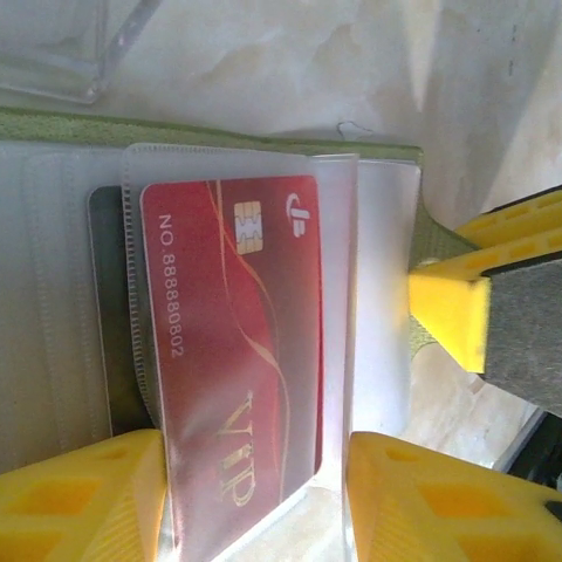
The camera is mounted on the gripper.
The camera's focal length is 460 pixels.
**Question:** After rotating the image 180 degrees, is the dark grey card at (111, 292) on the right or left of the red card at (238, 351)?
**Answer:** right

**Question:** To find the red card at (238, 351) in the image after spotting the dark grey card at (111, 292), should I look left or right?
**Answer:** right

